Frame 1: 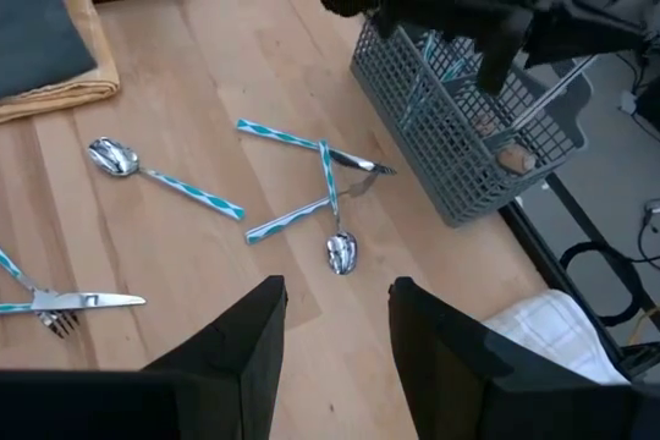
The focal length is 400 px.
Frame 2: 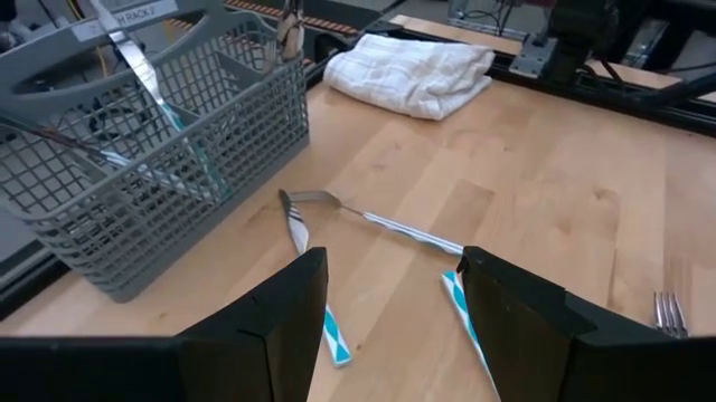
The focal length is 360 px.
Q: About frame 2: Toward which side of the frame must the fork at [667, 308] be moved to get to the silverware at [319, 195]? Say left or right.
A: Left
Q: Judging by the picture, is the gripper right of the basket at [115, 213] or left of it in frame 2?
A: Right
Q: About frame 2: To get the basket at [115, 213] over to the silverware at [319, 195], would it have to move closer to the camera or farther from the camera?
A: Farther
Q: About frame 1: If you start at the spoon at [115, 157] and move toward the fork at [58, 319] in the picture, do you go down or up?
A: Down
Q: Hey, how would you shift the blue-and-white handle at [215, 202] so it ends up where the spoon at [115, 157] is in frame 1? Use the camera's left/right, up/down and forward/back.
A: 12.1 cm left, 5.5 cm up, 0.3 cm back
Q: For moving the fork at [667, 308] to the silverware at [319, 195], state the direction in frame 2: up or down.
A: Up
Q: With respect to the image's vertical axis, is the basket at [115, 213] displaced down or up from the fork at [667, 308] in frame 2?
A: Up
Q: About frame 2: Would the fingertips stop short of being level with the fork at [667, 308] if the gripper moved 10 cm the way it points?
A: Yes
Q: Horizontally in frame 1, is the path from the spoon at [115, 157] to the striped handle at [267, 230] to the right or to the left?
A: Right
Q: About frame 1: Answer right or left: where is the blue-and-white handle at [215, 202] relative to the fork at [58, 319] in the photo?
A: Right
